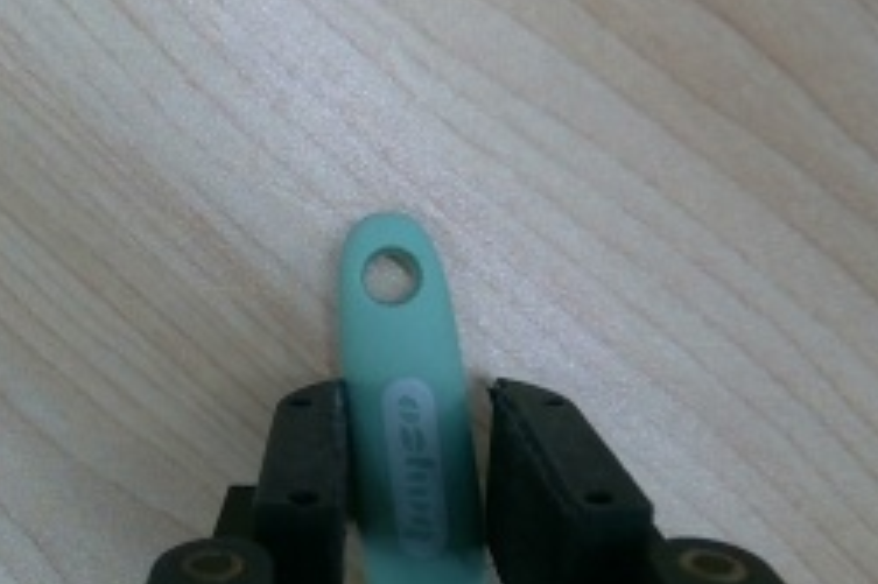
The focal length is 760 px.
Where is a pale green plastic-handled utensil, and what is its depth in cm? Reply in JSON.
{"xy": [400, 340], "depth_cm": 9.4}
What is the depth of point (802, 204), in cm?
11.0
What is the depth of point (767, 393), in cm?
11.3
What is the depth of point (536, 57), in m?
0.107
